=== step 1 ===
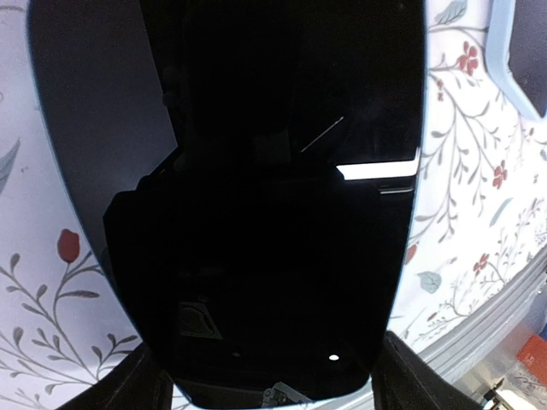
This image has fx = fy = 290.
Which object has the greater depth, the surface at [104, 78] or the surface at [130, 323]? Depth comparison of the surface at [104, 78] and the surface at [130, 323]: the farther is the surface at [130, 323].
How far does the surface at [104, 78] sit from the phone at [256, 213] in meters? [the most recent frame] The phone at [256, 213] and the surface at [104, 78] sit about 0.05 metres from each other.
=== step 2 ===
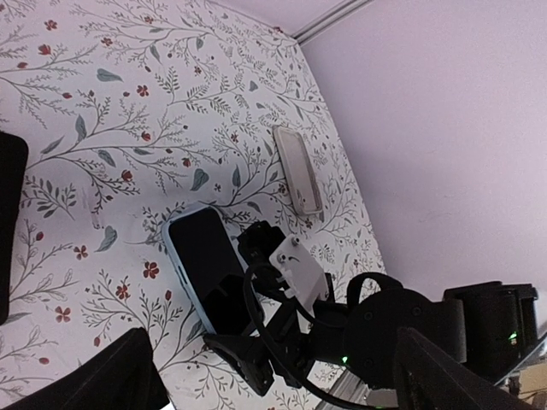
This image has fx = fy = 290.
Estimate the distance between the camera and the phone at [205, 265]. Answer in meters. From the lens, the phone at [205, 265] is about 0.29 metres away.
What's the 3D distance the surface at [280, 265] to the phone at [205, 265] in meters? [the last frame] A string stretched from the surface at [280, 265] to the phone at [205, 265] would measure 0.11 metres.
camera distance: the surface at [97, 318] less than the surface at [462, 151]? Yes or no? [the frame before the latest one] yes
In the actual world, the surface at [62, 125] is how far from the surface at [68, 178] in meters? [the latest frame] The segment joining the surface at [62, 125] and the surface at [68, 178] has a length of 0.05 metres.
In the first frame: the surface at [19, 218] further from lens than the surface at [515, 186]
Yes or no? no
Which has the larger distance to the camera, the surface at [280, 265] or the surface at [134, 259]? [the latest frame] Measured from the camera, the farther of the surface at [280, 265] and the surface at [134, 259] is the surface at [134, 259].
